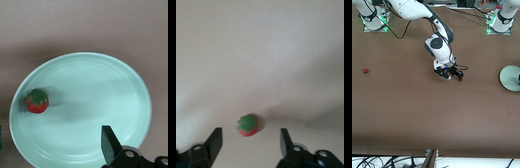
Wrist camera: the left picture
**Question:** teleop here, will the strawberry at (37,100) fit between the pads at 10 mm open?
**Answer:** No

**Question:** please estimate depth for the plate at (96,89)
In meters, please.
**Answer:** About 0.250 m

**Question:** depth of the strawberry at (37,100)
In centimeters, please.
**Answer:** About 22.0 cm

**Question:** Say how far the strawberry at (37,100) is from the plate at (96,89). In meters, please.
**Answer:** About 0.088 m

